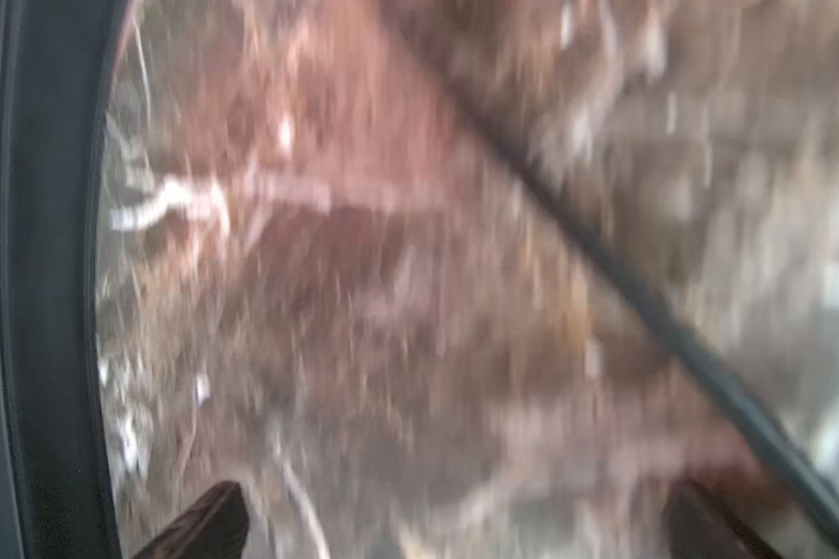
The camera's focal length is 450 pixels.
[request] Give the lateral move that would center the gripper on the black strap at pixel column 7, row 207.
A) right 21.1 centimetres B) left 21.1 centimetres
[reply] B) left 21.1 centimetres
[request] How far ahead of the fingertips is the black strap at pixel column 7, row 207, measured along the gripper's pointing direction?
A) 8.9 centimetres B) 13.8 centimetres
[reply] B) 13.8 centimetres
